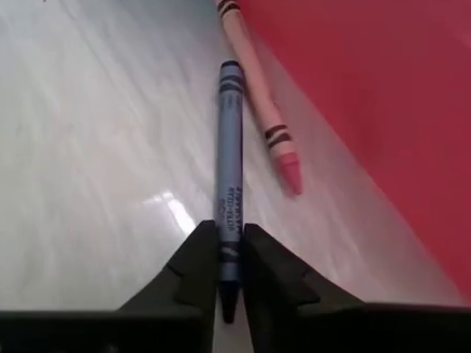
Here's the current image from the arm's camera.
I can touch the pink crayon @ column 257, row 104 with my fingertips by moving 1.1cm right, 3.9cm up and 1.7cm forward.
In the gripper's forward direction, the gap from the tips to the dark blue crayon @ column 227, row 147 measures 0.6cm.
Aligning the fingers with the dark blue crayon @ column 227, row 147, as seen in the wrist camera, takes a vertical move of 2.8cm up.
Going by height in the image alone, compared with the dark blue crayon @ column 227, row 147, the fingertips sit lower.
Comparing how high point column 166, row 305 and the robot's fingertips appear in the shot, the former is lower.
